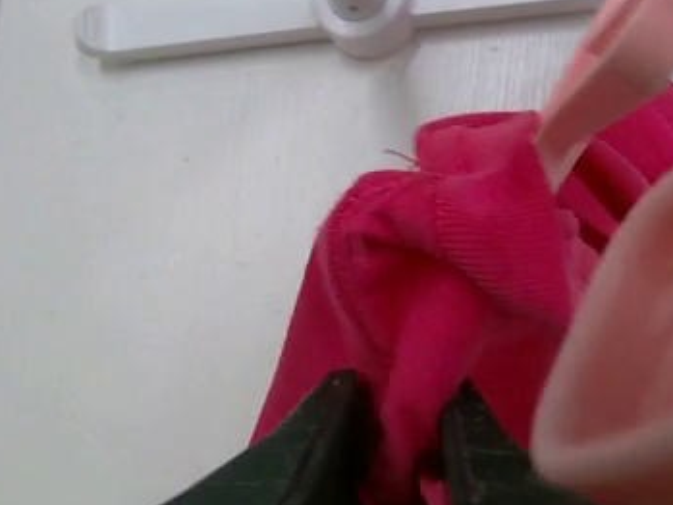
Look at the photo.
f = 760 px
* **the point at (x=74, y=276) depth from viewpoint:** 496 mm
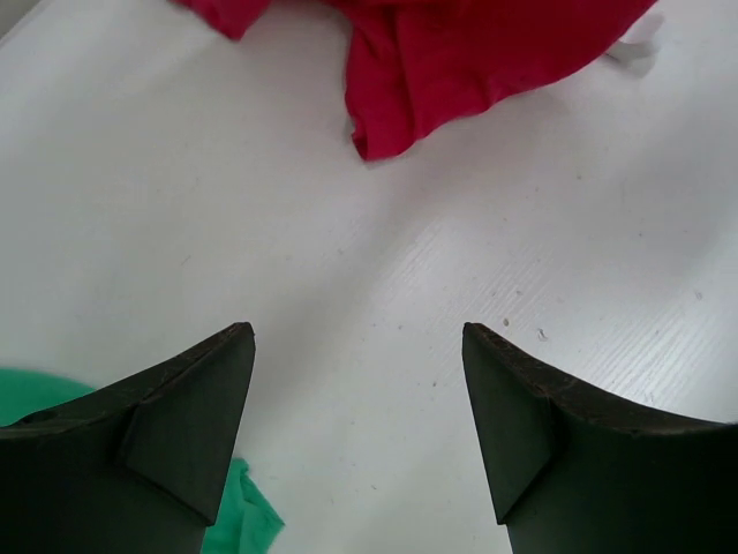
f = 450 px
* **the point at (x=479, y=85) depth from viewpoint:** 350 mm
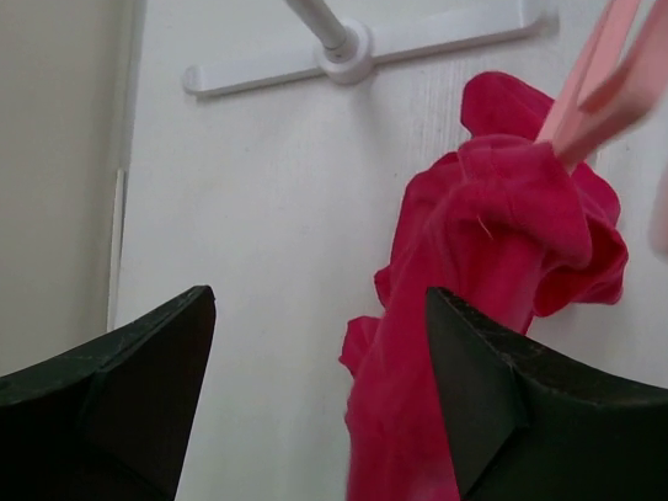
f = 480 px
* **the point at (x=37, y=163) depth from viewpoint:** 496 mm
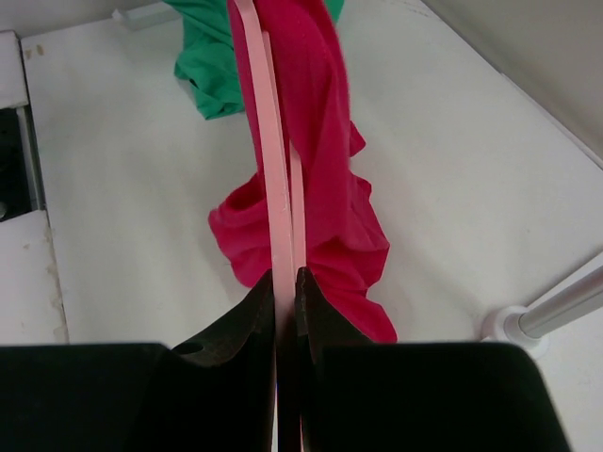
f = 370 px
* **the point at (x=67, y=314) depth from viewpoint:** 400 mm
